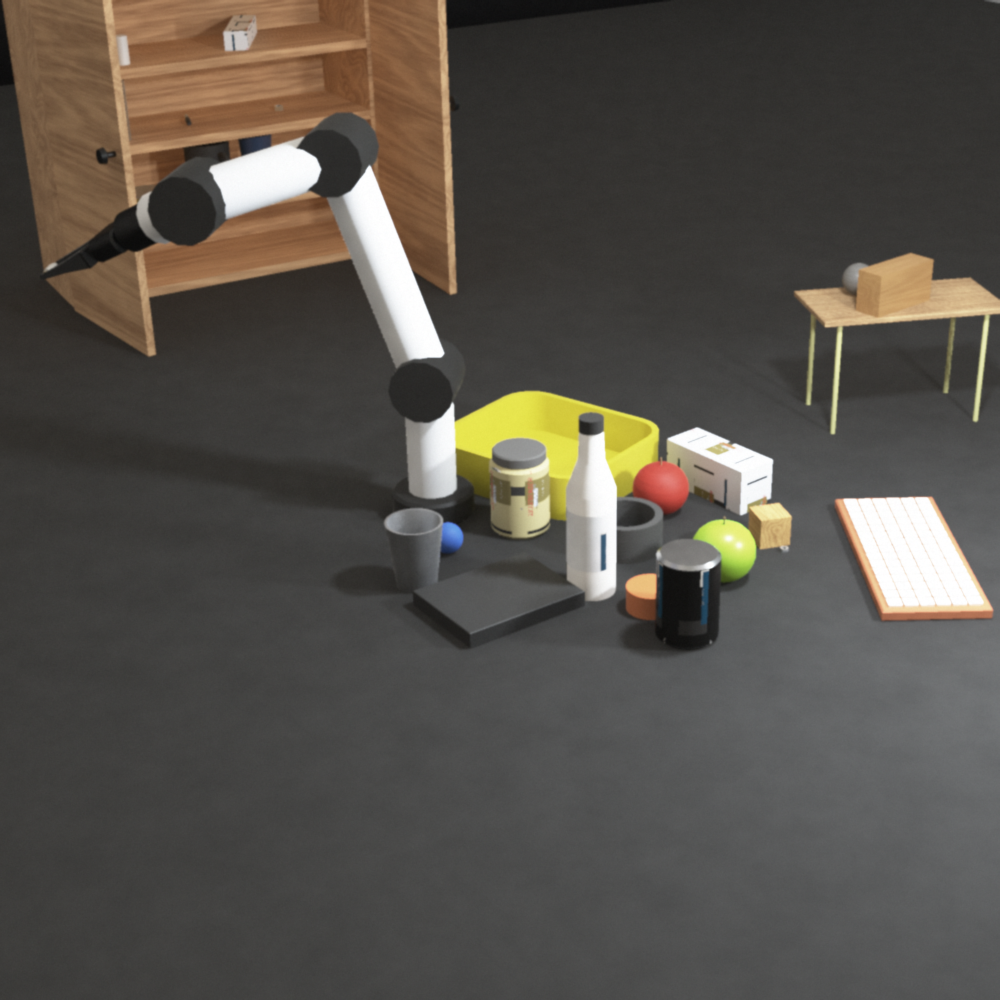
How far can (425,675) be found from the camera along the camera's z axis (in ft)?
6.074

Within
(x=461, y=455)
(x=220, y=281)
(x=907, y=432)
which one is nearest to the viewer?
(x=461, y=455)

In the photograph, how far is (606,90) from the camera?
4.543m

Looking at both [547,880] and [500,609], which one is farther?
[500,609]

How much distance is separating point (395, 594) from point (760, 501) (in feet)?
1.730

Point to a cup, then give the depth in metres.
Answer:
(414, 547), 1.983 metres

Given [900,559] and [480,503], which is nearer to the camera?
[900,559]

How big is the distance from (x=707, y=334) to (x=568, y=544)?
93.3 centimetres

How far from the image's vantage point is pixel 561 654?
188.4cm

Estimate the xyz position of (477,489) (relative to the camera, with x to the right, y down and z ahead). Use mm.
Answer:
(-31, -15, 2262)

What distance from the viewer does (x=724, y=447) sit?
223.0cm

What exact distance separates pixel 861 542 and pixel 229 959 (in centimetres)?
100.9

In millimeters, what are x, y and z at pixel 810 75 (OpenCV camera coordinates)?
(883, -1207, 4651)

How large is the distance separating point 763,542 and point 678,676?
330 mm

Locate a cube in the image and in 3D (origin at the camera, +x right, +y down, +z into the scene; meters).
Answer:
(769, 525), at (0.344, 0.033, 2.090)

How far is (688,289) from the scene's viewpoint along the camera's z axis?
9.906 ft

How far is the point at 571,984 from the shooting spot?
140.3 cm

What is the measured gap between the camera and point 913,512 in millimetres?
2147

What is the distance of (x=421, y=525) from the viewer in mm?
2041
